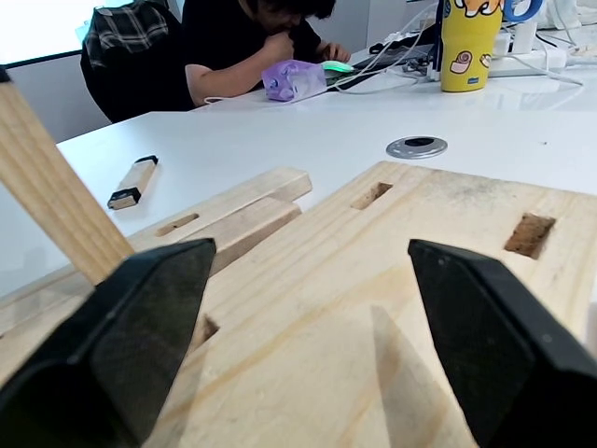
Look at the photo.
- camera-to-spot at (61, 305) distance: 14.9 cm.
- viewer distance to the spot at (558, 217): 13.5 cm.
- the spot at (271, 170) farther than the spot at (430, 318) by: 17.2 cm.
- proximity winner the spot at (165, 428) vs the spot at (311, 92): The spot at (165, 428).
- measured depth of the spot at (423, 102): 44.4 cm.
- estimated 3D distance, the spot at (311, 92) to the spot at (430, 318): 65.5 cm.
